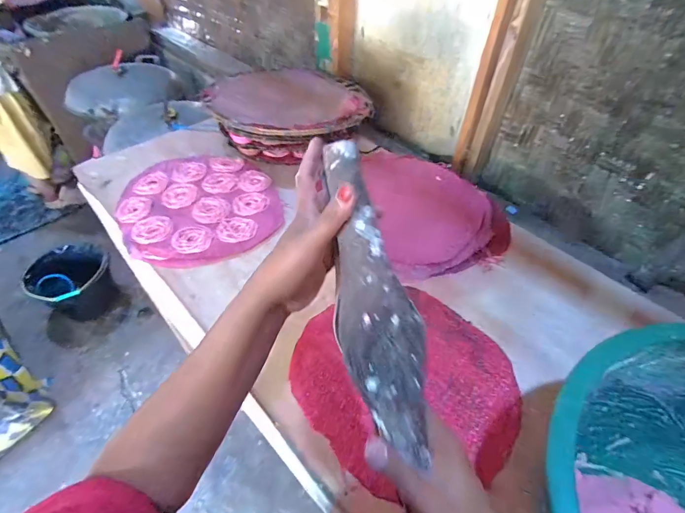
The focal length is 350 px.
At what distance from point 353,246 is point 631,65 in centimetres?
76.6

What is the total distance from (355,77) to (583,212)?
2.483ft

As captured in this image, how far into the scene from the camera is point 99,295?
169.5 centimetres

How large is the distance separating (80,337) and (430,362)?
1.829 meters

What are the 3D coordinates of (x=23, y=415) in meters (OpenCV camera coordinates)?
(-1.029, 0.513, 1.143)

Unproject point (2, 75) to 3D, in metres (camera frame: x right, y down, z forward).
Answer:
(-1.602, -0.854, 1.668)

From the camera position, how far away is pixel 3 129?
182.5 centimetres

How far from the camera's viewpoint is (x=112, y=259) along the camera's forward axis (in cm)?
164.0

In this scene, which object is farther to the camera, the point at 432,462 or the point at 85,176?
the point at 85,176

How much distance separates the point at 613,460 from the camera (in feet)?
1.576

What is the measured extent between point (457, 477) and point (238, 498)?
4.121ft

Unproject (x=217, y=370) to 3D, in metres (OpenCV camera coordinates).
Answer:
(-0.106, 0.096, 0.299)

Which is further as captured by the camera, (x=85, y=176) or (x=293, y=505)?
(x=293, y=505)

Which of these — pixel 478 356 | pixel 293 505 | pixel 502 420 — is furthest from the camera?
pixel 293 505

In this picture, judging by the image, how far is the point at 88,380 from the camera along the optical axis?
4.878ft

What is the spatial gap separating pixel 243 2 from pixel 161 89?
0.514m

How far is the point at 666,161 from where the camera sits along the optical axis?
0.701 m

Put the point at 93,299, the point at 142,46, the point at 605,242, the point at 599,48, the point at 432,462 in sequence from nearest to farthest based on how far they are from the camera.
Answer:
the point at 432,462, the point at 599,48, the point at 605,242, the point at 93,299, the point at 142,46

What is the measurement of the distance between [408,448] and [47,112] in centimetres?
227.0

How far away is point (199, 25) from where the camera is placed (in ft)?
5.829

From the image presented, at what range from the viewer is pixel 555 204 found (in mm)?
901

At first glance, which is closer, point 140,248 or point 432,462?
point 432,462

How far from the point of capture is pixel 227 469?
4.112 feet
